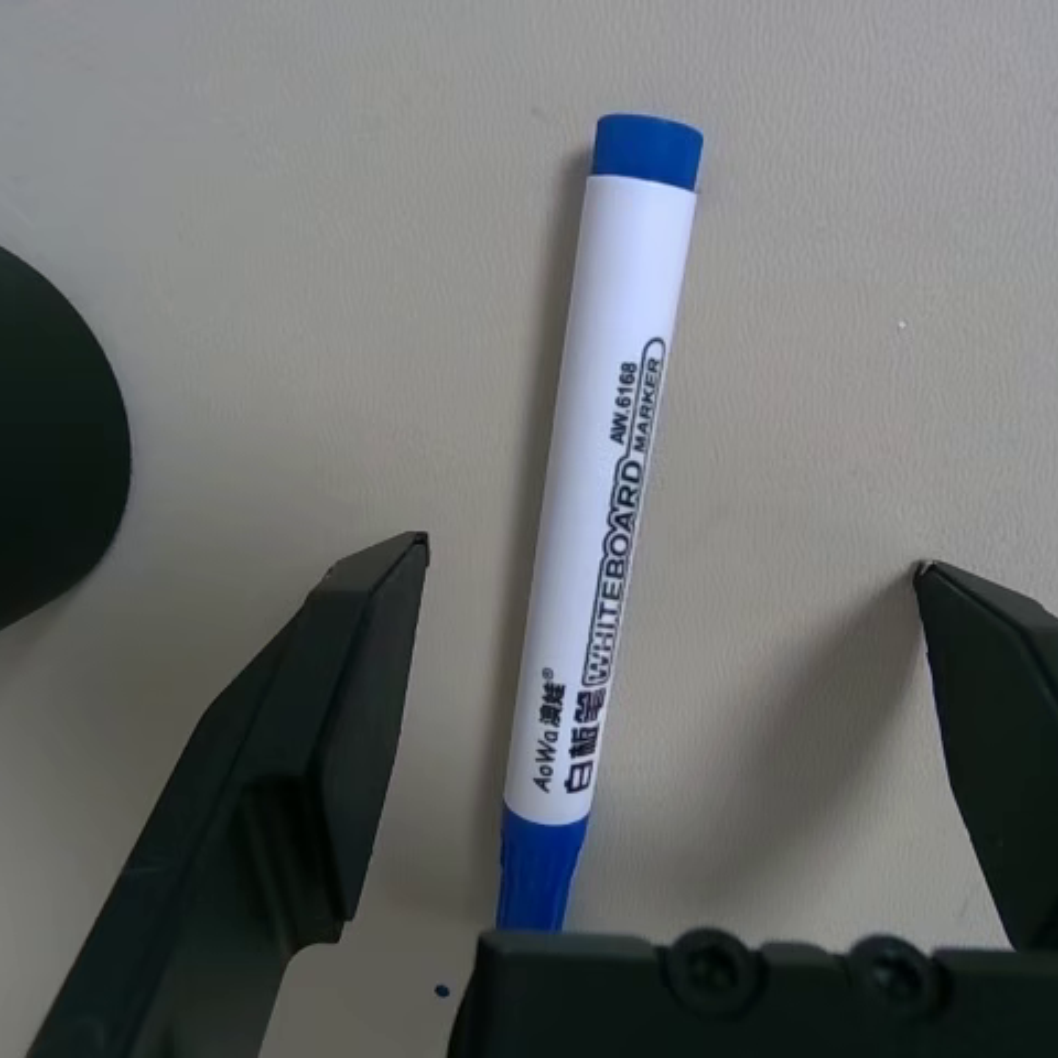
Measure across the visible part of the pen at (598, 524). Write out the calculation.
Real size ≈ 1.4 cm
Opposite edges: (540, 517), (636, 530)
Apparent size = √((636 - 540)² + (530 - 517)²) = 97 px
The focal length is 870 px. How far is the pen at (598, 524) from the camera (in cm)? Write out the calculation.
Depth = focal length × real size / apparent size = 870 × 1.4 / 97 = 12.6 cm
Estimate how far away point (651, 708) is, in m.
0.14
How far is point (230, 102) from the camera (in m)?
0.12
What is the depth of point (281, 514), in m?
0.14
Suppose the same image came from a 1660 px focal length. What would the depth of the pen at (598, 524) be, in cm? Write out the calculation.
Depth = focal length × real size / apparent size = 1660 × 1.4 / 97 = 24.0 cm
